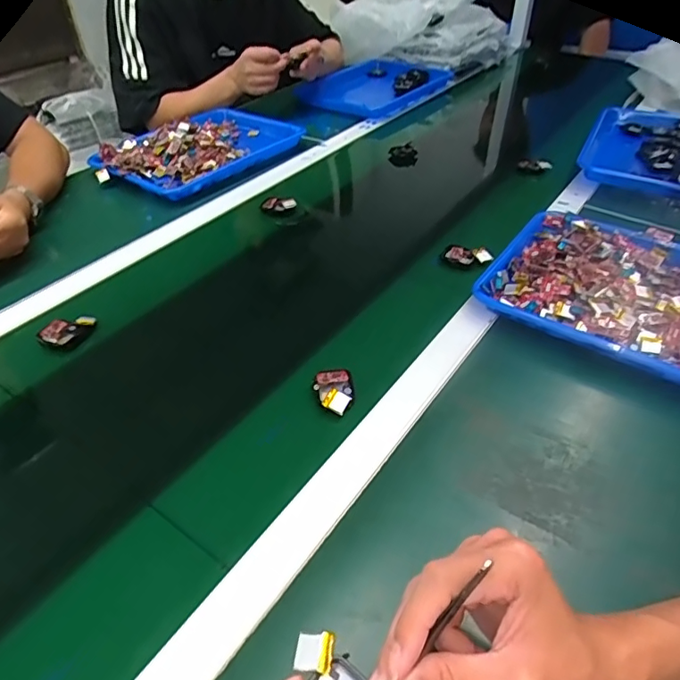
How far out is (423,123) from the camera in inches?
53.71

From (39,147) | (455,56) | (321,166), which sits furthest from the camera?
(321,166)

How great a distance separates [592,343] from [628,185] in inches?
15.62

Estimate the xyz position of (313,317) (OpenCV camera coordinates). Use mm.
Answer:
(-79, -68, 1557)

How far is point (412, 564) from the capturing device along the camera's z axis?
1.263 feet

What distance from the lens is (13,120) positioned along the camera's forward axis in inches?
35.07

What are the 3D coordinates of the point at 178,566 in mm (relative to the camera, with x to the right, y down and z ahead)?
(-120, 168, 387)

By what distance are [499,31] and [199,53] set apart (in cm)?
70.6

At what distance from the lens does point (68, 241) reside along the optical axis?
2.524ft

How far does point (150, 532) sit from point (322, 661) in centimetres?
18.9

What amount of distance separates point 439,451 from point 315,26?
1158 millimetres

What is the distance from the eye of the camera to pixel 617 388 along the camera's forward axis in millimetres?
528

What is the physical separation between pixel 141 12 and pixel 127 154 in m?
0.362

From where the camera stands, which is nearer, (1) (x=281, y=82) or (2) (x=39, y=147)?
(2) (x=39, y=147)

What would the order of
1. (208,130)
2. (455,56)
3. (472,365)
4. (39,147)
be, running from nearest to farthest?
(472,365), (39,147), (208,130), (455,56)

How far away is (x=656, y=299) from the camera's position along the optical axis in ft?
1.915

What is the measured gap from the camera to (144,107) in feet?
3.671

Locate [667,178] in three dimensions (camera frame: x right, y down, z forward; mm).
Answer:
(491, -242, 781)

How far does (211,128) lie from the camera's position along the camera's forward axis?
993 millimetres

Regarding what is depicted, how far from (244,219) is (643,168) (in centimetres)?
83.7

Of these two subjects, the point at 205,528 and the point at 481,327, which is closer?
the point at 205,528

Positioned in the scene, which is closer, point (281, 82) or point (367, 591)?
point (367, 591)

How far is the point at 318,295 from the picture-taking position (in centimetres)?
156.4
